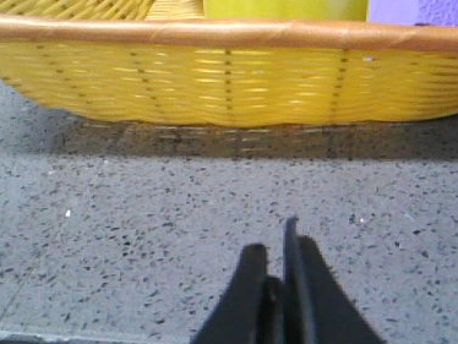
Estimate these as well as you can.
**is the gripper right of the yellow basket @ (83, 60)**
Yes.

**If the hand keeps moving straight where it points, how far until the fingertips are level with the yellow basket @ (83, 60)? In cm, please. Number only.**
15.1

